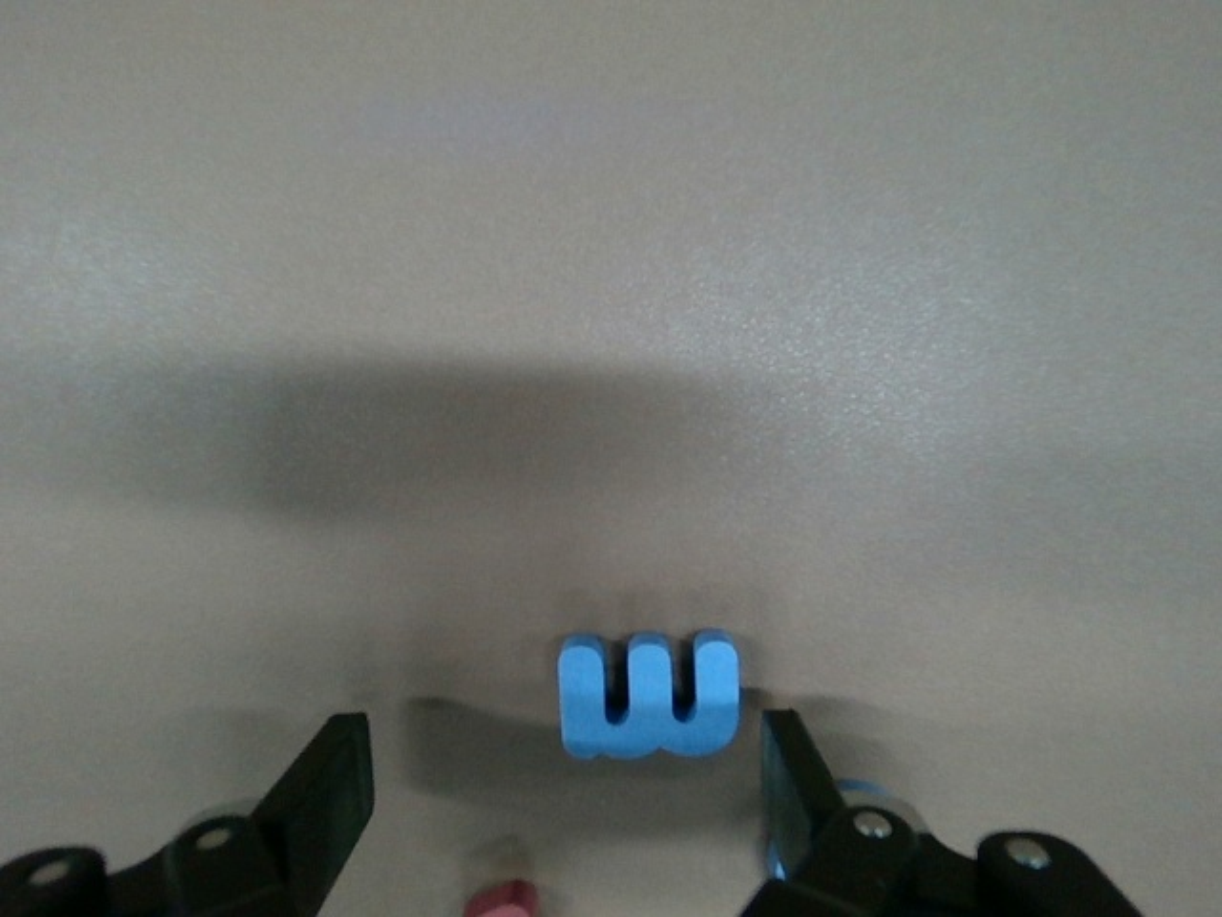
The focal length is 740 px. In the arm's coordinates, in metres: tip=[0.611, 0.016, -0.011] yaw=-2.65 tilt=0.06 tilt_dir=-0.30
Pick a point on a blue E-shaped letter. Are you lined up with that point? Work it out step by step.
Blue E-shaped letter: at (652, 696)
Where the gripper would land: (566, 730)
Error right in the picture ≈ 0.018 m
Error up in the picture ≈ 0.013 m
Picture right, in the arm's axes = (cos(yaw), sin(yaw)) = (cos(-2.65), sin(-2.65)) = (-0.882, -0.472)
Picture up, in the arm's axes = (-sin(yaw), cos(yaw)) = (0.472, -0.882)
Move = error right · picture right + error up · picture up = 0.018 · (-0.882, -0.472) + 0.013 · (0.472, -0.882) = (-0.010, -0.020) m
Target = tip + move = (0.611, 0.016) + (-0.010, -0.020) = (0.601, -0.004) m
Length of the move = √((-0.010)² + (-0.020)²) = 0.022 m
Lined up (within 0.02 m)? 0.022 ≥ 0.02, so no
